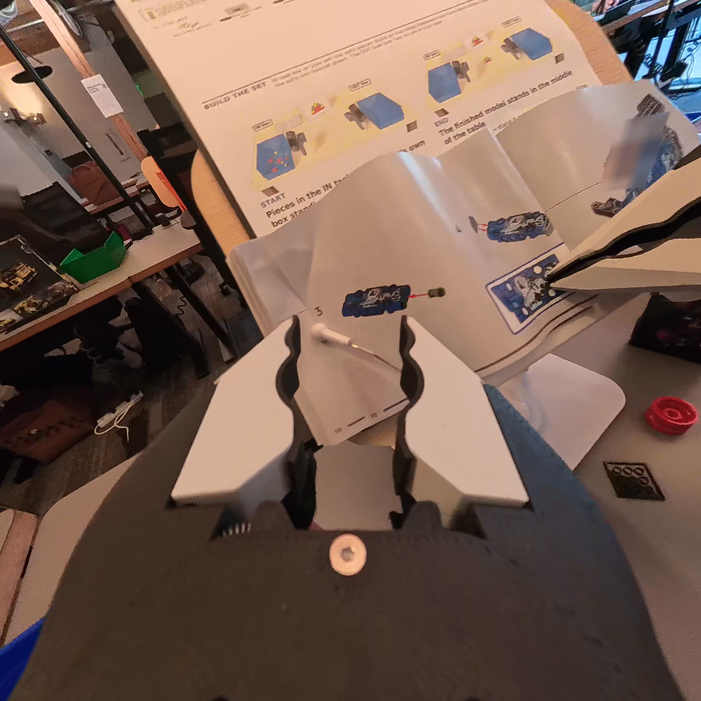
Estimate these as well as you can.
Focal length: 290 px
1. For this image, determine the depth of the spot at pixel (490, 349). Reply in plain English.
In this image, the depth of the spot at pixel (490, 349) is roughly 15.5 centimetres.
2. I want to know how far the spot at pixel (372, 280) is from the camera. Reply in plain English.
The camera sees the spot at pixel (372, 280) at a depth of 16.8 centimetres.
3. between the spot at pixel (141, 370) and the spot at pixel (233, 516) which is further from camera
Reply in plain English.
Of the spot at pixel (141, 370) and the spot at pixel (233, 516), the more remote from the camera is the spot at pixel (141, 370).
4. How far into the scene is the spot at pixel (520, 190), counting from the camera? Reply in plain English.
In this image, the depth of the spot at pixel (520, 190) is roughly 17.6 centimetres.
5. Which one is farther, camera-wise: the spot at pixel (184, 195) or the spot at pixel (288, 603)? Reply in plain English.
In this photo, of the spot at pixel (184, 195) and the spot at pixel (288, 603), the more distant one is the spot at pixel (184, 195).
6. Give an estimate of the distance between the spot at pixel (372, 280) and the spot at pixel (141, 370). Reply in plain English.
The estimated distance from the spot at pixel (141, 370) to the spot at pixel (372, 280) is 234.8 centimetres.
